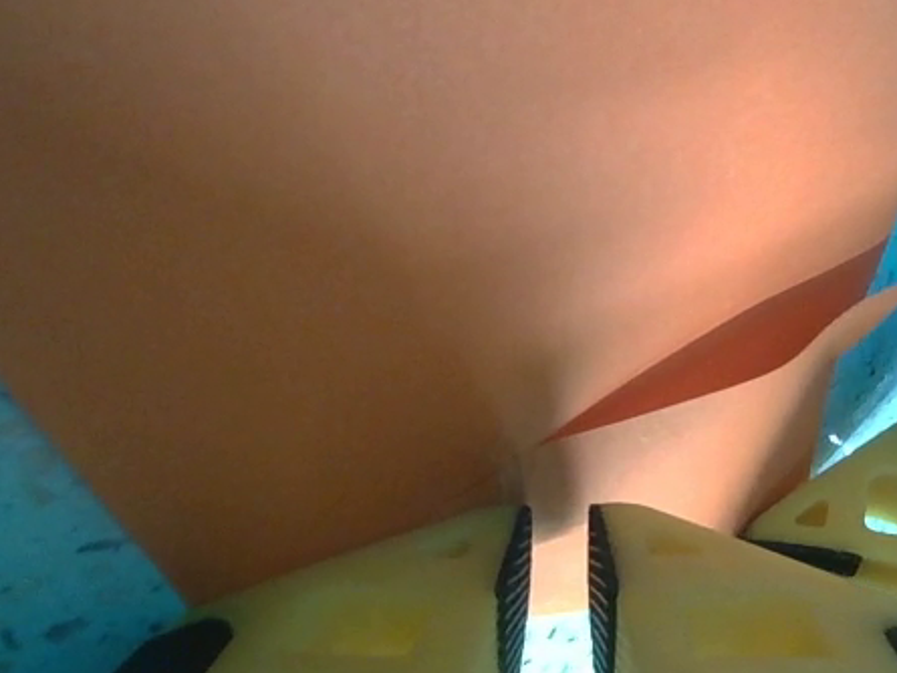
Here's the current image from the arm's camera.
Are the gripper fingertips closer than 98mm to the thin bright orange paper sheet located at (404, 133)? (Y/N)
Y
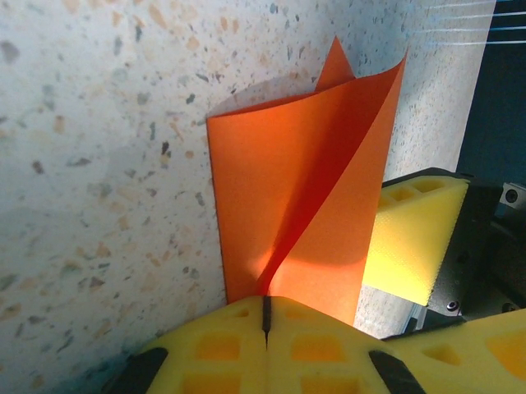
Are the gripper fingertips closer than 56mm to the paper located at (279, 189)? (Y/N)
Y
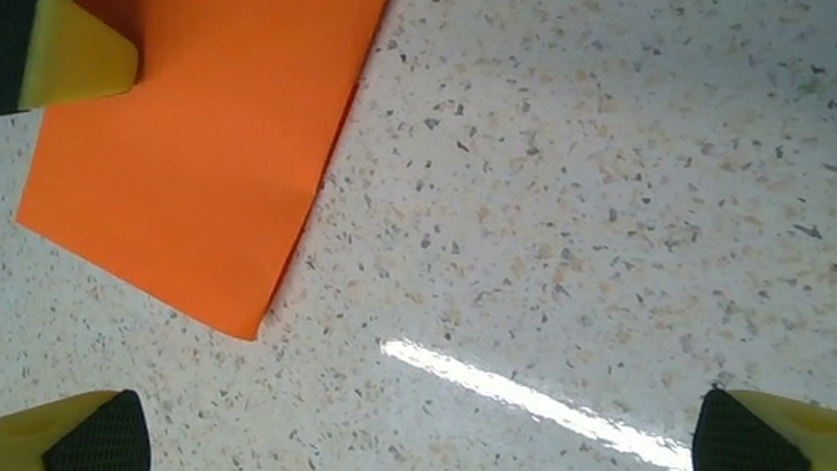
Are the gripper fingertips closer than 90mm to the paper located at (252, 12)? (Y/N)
N
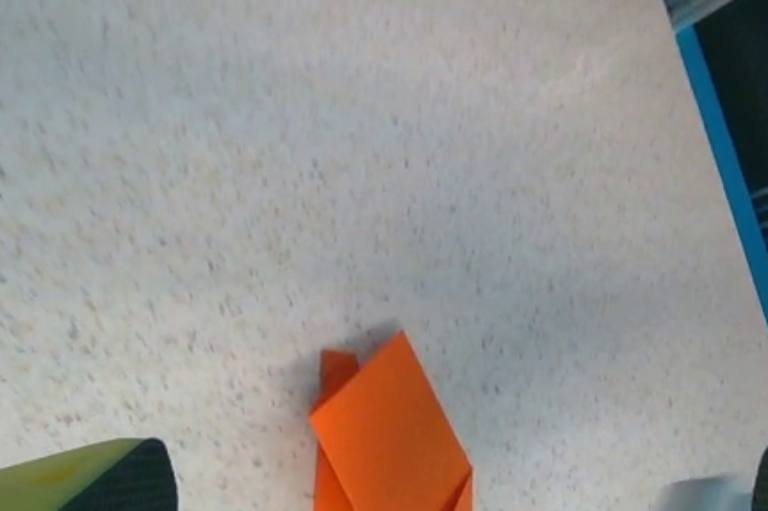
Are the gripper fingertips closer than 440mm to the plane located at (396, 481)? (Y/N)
Y
